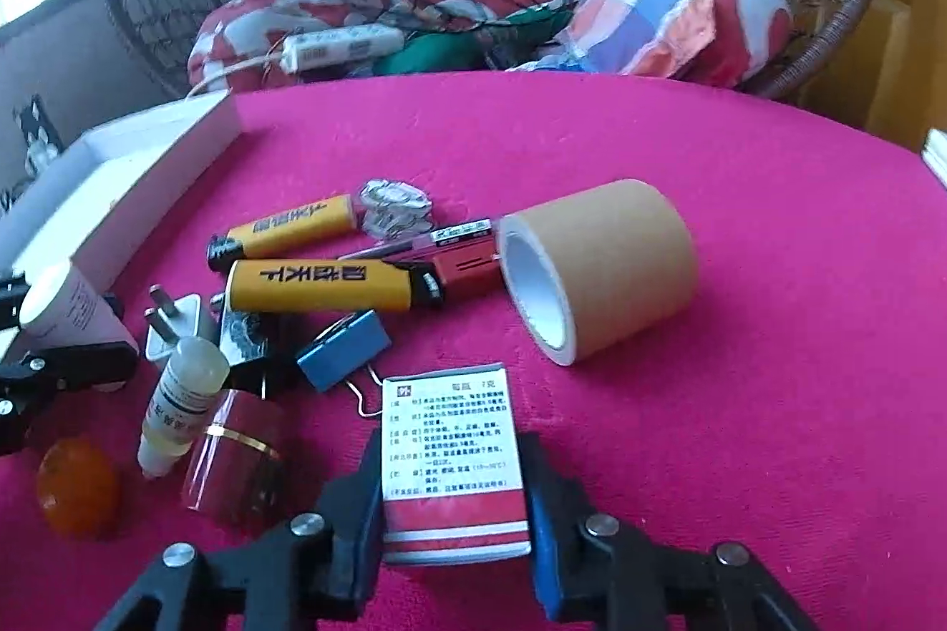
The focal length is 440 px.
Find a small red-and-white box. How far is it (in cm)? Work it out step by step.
Position in the image: (453, 466)
Edges: (381, 477), (520, 459)
Size in the image = sqrt((520 - 381)**2 + (477 - 459)**2) = 140 px
True size ~ 3.2 cm
Depth = focal length * true size / size in the image = 440 * 3.2 / 140 = 10.1 cm
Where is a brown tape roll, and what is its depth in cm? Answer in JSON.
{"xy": [603, 265], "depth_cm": 11.5}
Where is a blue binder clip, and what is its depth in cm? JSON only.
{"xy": [345, 347], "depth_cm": 14.4}
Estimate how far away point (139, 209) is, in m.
0.213
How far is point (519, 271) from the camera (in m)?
0.149
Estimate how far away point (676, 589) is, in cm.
6.2
